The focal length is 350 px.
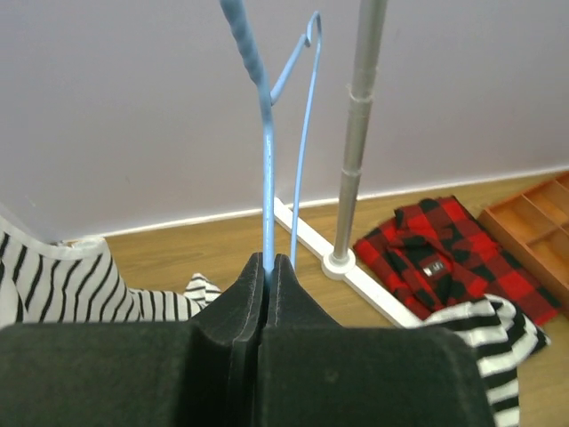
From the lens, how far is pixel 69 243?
2.256 ft

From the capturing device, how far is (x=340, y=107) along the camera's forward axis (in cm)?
55.0

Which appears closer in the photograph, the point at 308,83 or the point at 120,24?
the point at 120,24

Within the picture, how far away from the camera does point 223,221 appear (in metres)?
0.694

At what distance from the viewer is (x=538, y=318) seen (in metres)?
0.527

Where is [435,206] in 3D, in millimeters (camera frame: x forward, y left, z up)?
(650, -278, 21)

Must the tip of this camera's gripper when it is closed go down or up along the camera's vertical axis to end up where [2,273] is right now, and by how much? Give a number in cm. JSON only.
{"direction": "down", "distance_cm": 2.1}

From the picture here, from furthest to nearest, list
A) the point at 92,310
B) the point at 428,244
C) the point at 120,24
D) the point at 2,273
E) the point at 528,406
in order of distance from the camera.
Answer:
the point at 428,244 > the point at 528,406 > the point at 120,24 > the point at 92,310 > the point at 2,273

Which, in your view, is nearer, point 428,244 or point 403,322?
point 403,322

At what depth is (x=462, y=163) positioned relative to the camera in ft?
2.291

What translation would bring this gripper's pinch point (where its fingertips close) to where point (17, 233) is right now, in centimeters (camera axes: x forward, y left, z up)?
(12.7, 21.0, 0.6)

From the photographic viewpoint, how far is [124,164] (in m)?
0.576

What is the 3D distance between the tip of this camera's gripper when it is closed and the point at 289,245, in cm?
50.9

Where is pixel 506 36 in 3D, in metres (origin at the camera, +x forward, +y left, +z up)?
(0.499, -0.318, 0.262)

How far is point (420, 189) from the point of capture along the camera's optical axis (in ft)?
2.390

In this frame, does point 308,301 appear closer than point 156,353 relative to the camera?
No

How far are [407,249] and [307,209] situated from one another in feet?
0.686

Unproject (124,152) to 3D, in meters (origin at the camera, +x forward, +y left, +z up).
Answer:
(0.559, 0.263, 0.105)

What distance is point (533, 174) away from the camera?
745mm

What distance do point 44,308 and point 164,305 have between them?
20.0cm

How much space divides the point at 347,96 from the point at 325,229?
0.253 meters

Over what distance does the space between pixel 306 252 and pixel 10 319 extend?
468mm

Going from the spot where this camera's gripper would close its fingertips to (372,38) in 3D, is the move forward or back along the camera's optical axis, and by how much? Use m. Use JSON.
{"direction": "forward", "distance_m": 0.128}

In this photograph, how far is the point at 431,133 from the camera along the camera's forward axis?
0.623m

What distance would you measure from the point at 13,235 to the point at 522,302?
0.659 m

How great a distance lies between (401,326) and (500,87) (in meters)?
0.421

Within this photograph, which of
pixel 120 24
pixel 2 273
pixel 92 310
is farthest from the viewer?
pixel 120 24
